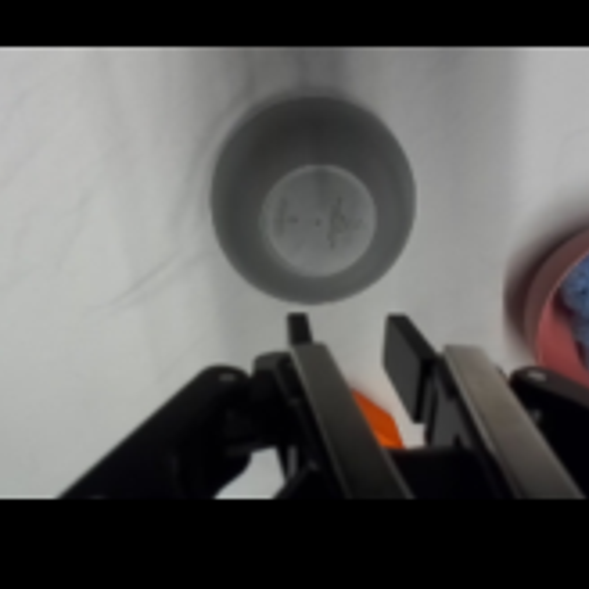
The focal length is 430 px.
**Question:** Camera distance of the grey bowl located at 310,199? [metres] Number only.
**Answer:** 0.321

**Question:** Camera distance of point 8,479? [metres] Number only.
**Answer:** 0.473

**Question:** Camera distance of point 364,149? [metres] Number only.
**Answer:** 0.330

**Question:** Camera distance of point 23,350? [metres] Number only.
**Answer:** 0.416

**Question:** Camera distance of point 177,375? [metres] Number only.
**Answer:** 0.435

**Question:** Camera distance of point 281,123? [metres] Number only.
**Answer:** 0.330

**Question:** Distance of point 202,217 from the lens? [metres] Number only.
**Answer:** 0.378

